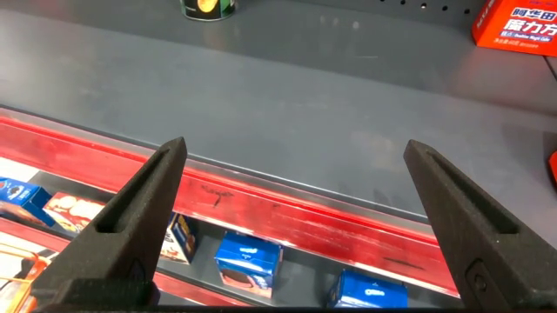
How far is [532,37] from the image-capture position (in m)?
0.297

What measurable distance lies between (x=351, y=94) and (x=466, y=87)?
0.112 meters

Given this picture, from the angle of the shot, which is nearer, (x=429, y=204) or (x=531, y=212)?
(x=429, y=204)

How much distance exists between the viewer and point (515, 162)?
0.683ft

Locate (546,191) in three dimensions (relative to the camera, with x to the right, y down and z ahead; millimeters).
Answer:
(184, 24, 193)

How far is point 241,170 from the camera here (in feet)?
0.638

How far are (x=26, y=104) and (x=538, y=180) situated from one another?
38.7 centimetres

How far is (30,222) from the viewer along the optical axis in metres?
0.570

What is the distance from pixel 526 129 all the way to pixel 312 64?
7.38 inches

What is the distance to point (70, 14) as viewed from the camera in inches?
12.73

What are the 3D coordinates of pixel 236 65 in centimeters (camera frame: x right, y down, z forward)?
(-3.7, -8.6, 27.3)

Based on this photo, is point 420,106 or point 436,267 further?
point 420,106

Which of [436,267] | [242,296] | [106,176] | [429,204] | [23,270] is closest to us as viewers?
[429,204]

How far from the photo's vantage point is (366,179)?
7.63 inches

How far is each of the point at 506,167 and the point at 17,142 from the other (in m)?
0.374

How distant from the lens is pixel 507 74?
0.923ft

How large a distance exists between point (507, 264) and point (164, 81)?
25.7cm

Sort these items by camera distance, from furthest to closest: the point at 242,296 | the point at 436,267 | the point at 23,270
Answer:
the point at 23,270 > the point at 242,296 > the point at 436,267

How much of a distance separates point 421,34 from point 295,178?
0.847ft

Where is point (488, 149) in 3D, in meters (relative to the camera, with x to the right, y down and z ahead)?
(0.162, -0.005, 0.215)

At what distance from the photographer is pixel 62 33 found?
0.977ft

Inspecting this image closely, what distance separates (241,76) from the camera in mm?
262

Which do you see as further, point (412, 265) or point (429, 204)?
point (412, 265)
